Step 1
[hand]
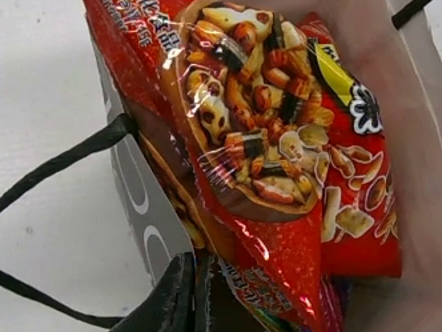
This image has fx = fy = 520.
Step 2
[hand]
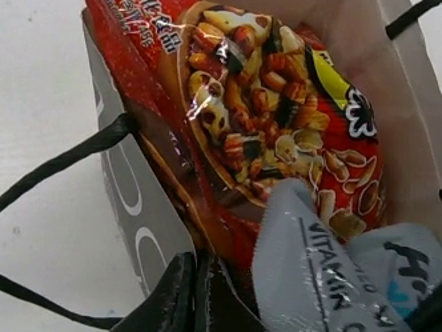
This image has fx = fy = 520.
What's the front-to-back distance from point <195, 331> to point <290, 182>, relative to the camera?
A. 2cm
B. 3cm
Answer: B.
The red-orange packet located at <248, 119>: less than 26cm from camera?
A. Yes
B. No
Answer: A.
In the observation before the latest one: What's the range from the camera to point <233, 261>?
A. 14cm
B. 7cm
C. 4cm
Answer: A.
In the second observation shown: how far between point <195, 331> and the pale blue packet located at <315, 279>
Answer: 3cm
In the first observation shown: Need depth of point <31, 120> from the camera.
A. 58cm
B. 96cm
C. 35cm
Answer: C.
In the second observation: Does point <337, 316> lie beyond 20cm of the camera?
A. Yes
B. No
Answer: B.
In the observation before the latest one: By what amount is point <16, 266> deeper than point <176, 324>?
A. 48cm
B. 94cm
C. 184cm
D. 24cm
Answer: D.
